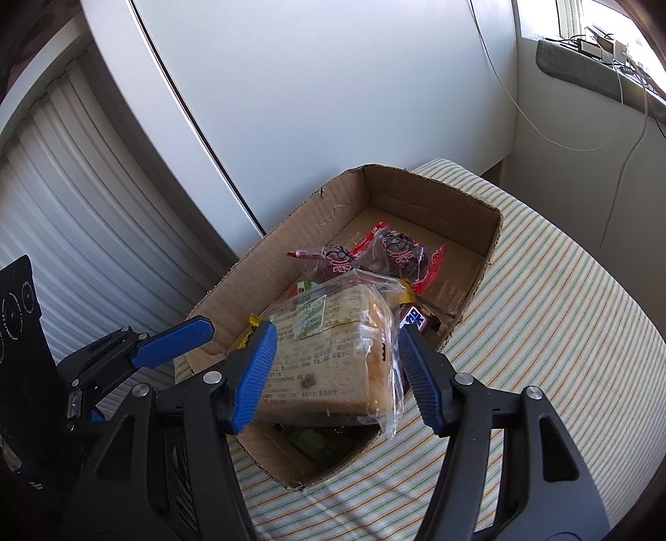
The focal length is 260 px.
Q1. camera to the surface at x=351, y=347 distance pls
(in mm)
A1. 127 mm or so.

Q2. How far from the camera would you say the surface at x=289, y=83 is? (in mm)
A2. About 199 mm from the camera.

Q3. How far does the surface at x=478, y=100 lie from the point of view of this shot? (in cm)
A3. Its depth is about 33.3 cm.

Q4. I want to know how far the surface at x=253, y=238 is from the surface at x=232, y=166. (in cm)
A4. The distance is about 8.8 cm.

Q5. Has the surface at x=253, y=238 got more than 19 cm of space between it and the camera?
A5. Yes.

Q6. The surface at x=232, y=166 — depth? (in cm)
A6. Maybe 22.3 cm.

